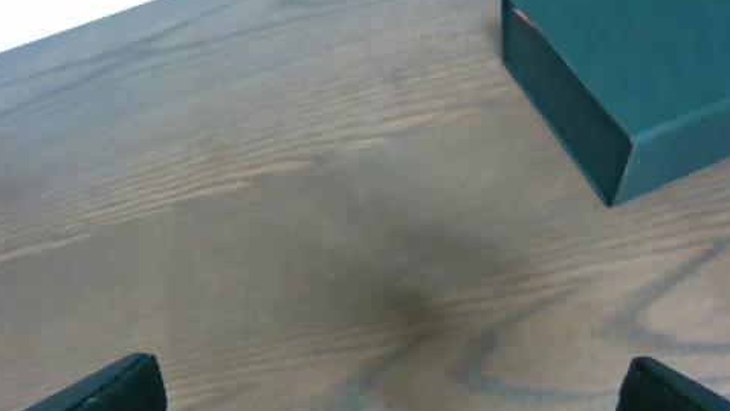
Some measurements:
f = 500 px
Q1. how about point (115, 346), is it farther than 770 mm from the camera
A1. no

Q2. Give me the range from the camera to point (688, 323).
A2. ~316 mm

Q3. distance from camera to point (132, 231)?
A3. ~467 mm

